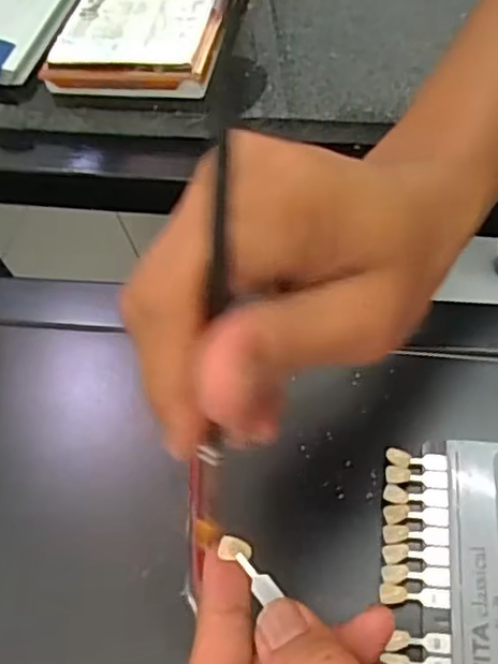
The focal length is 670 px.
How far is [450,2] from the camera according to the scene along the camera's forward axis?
0.397 meters

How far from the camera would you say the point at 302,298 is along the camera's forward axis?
7.79 inches

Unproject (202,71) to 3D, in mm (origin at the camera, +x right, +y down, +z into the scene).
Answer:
(-25, -147, 371)

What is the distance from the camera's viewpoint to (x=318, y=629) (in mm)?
224

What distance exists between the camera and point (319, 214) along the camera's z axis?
0.608 feet

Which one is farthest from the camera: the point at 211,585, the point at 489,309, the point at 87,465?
the point at 87,465

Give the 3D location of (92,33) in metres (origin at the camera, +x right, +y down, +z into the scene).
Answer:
(-0.090, -0.177, 0.396)

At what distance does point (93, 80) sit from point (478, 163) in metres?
0.235

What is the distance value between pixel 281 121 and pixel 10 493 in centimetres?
38.7

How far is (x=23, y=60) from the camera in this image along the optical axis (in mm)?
406

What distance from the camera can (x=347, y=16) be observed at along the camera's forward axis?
1.319ft

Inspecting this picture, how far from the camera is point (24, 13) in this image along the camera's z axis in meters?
0.429

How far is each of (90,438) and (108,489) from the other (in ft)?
0.166

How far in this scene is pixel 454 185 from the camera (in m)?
0.244

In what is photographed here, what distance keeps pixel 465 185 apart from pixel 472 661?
19.0cm

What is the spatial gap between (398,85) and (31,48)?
221 mm

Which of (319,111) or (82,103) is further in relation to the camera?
(82,103)

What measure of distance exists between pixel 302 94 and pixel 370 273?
20.6cm

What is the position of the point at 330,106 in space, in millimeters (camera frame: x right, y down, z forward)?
(46, -126, 361)

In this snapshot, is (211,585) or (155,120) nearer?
(211,585)

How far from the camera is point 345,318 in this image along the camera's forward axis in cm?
19.6

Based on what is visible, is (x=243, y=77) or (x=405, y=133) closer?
(x=405, y=133)

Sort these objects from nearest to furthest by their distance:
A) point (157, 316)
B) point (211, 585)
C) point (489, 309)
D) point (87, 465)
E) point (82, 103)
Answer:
1. point (157, 316)
2. point (211, 585)
3. point (489, 309)
4. point (82, 103)
5. point (87, 465)
